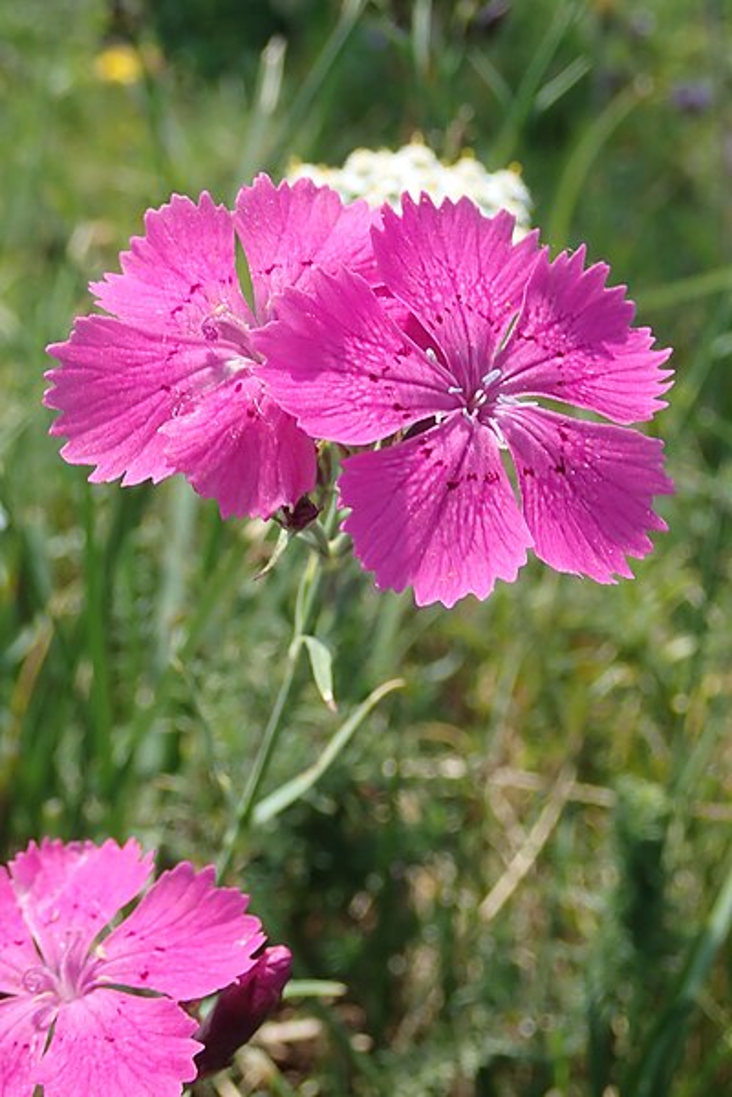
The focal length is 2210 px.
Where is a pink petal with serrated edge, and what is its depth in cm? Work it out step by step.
Pixel: (456, 275)
Endpoints: (407, 195), (489, 367)
Span in pixels = √((489 − 407)² + (367 − 195)²) = 191 px
Real span ≈ 1.4 cm
Distance = focal length × real span / span in pixels = 2210 × 1.4 / 191 = 16.2 cm
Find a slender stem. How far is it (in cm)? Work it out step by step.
Pixel: (277, 711)
Endpoints: (222, 876), (321, 557)
Span in pixels = √((321 − 222)² + (876 − 557)²) = 334 px
Real span ≈ 2.6 cm
Distance = focal length × real span / span in pixels = 2210 × 2.6 / 334 = 17.2 cm
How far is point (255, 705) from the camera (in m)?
0.236
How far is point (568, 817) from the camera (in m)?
0.254
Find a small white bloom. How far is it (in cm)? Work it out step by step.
Pixel: (423, 178)
Endpoints: (291, 165), (529, 195)
Span in pixels = √((529 − 291)² + (195 − 165)²) = 240 px
Real span ≈ 2.4 cm
Distance = focal length × real span / span in pixels = 2210 × 2.4 / 240 = 22.1 cm
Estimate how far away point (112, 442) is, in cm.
15.6
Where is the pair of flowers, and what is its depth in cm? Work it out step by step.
Pixel: (381, 380)
Endpoints: (85, 319), (661, 445)
Span in pixels = √((661 − 85)² + (445 − 319)²) = 590 px
Real span ≈ 4.2 cm
Distance = focal length × real span / span in pixels = 2210 × 4.2 / 590 = 15.7 cm
